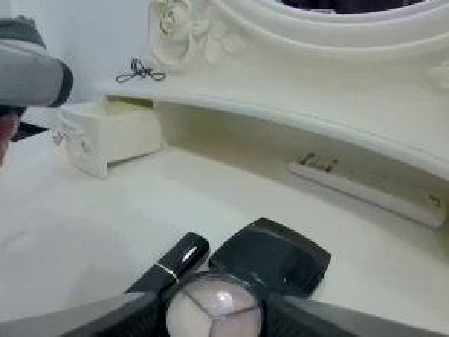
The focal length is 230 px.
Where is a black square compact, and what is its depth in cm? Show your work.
Location: (271, 255)
Opposite edges: (228, 239), (323, 278)
Span in pixels = √((323 - 228)² + (278 - 239)²) = 103 px
Real span ≈ 6.9 cm
Distance from the camera = focal length × real span / span in pixels = 230 × 6.9 / 103 = 15.4 cm
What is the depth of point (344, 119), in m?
0.172
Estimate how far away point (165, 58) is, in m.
0.401
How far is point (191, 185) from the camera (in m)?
0.263
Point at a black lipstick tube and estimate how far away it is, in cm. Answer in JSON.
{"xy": [170, 261], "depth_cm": 14.5}
